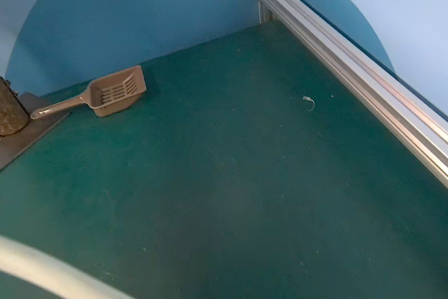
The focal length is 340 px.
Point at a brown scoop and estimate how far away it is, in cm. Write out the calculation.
Position in the image: (114, 91)
Edges: (37, 119), (145, 82)
Size in the image = √((145 − 37)² + (119 − 82)²) = 114 px
Real size ≈ 20.5 cm
Depth = focal length × real size / size in the image = 340 × 20.5 / 114 = 61.1 cm
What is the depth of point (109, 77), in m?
0.643
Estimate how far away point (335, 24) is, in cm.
52.5
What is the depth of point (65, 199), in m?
0.475
